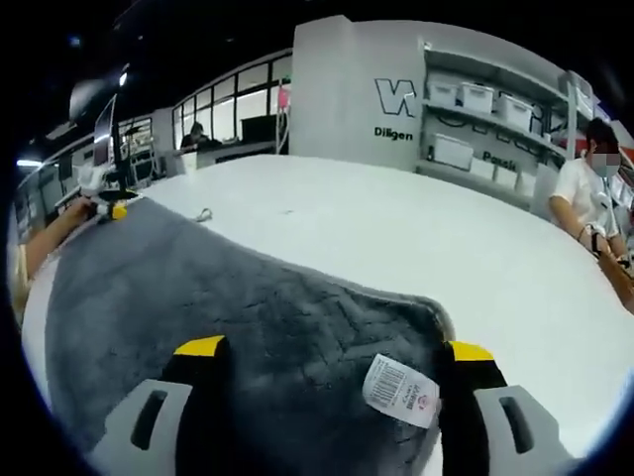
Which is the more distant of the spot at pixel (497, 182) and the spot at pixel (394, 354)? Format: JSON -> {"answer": "spot at pixel (497, 182)"}
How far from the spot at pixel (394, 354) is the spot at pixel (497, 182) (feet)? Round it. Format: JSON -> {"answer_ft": 7}
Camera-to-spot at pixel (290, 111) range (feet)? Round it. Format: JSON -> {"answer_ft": 8}
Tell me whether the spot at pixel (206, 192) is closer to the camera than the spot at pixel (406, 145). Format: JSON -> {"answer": true}
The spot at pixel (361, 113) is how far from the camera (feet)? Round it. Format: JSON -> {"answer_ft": 7}
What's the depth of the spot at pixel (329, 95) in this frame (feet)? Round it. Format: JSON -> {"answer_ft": 7}
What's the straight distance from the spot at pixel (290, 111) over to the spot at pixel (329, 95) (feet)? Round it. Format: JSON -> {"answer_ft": 2}
